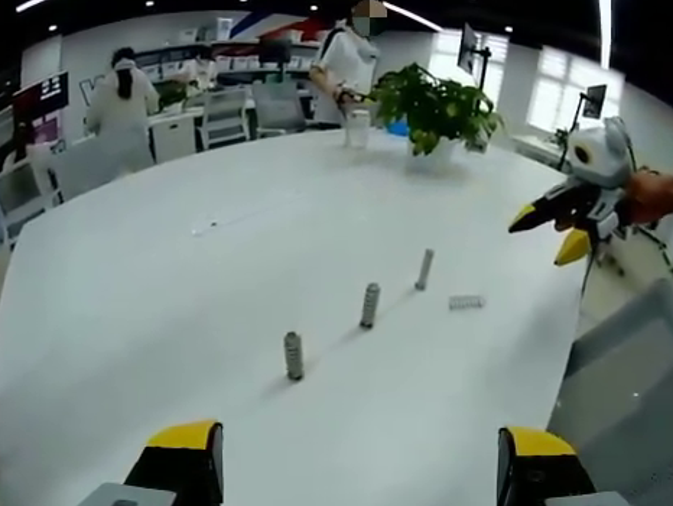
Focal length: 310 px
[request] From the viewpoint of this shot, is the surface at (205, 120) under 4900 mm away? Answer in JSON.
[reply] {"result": true}
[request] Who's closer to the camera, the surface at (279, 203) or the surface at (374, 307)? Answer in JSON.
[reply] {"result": "surface at (374, 307)"}
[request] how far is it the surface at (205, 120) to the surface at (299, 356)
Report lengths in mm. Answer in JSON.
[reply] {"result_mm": 2985}
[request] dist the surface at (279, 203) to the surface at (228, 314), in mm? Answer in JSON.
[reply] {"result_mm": 324}
